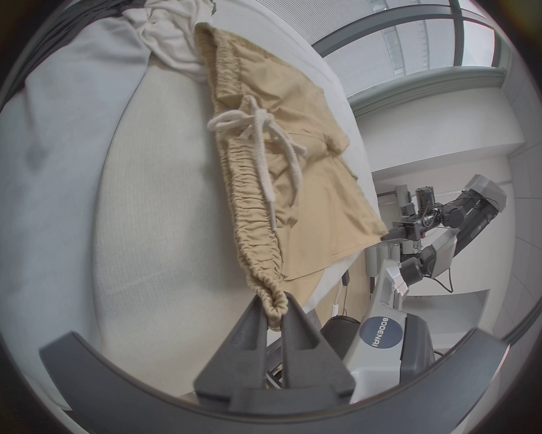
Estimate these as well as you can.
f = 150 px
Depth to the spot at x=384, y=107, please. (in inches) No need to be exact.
Approximately 48 in.

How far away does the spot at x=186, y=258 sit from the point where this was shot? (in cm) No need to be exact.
10 cm from the camera.

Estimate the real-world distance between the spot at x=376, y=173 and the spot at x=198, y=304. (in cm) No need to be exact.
About 225 cm apart.

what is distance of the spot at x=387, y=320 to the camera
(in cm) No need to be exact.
18 cm from the camera.

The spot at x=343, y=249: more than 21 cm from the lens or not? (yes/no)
Yes

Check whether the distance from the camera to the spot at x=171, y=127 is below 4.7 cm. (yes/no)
No

